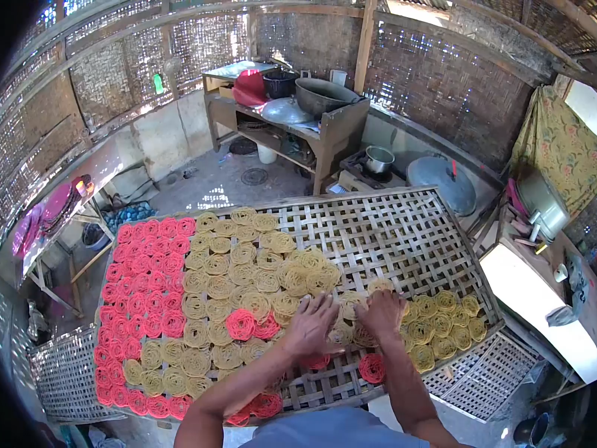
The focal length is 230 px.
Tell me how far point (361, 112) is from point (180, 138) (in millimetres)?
1607

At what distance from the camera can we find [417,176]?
3.274 ft

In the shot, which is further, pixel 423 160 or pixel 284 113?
pixel 284 113

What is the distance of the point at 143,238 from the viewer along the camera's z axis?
1.935 ft

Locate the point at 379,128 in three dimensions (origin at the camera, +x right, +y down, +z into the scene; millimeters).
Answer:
(562, -678, 1455)

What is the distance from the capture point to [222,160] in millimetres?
2178

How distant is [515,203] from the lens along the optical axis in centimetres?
68.6

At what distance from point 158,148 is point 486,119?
8.442 ft

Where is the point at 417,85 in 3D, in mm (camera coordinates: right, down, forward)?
(746, -908, 1139)

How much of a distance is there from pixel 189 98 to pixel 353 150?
1460 mm

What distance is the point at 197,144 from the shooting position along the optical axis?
2.071 meters

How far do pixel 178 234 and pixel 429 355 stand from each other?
0.738 metres

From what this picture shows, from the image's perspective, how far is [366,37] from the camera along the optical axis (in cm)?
110.8

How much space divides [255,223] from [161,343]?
1.354 feet

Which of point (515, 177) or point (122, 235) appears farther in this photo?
point (515, 177)

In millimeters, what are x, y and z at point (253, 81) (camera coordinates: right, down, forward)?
(-357, -1038, 1433)

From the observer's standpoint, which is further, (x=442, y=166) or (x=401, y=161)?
(x=401, y=161)

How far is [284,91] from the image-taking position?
4.996 feet

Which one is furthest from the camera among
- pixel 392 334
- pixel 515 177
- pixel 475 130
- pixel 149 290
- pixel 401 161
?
pixel 401 161

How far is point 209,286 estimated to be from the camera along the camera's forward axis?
20.50 inches

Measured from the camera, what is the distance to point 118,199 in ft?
5.041

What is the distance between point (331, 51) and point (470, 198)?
4.690 ft

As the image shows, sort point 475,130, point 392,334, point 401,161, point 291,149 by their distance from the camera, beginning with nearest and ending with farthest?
point 392,334
point 475,130
point 401,161
point 291,149
